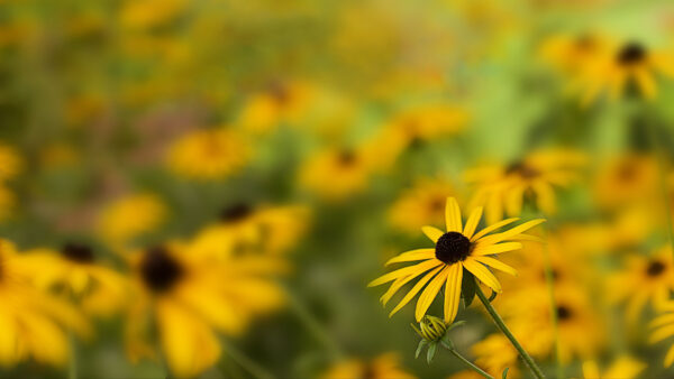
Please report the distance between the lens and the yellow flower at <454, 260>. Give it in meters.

Its depth is about 0.419 meters.

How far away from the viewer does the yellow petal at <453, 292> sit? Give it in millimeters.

Somewhere near 402 millimeters.

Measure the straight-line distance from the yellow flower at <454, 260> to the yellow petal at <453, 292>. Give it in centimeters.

That's roughly 2.0 centimeters.

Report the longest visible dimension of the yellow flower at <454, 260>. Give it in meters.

It comes to about 0.070 meters.

